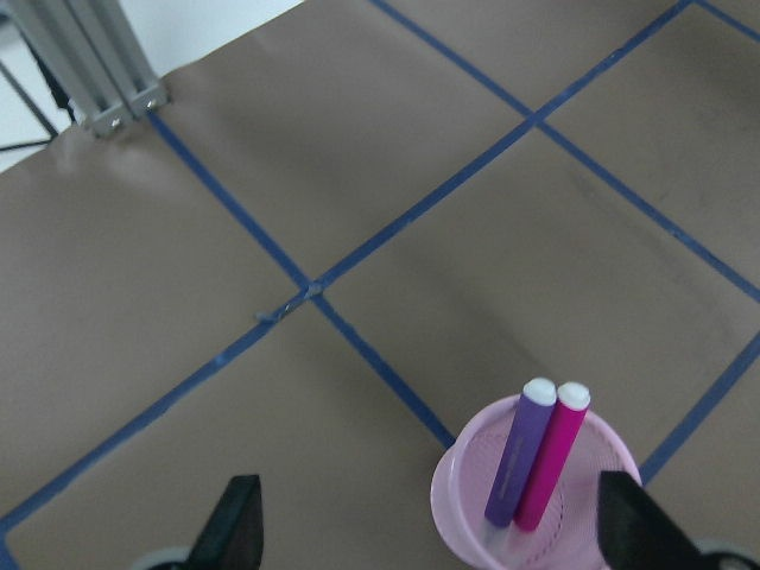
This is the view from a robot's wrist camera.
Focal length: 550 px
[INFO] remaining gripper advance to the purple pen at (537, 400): 9.2 cm
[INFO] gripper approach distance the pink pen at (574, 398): 9.1 cm
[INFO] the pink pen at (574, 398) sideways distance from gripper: Right: 7.4 cm
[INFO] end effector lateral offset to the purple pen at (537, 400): Right: 5.7 cm
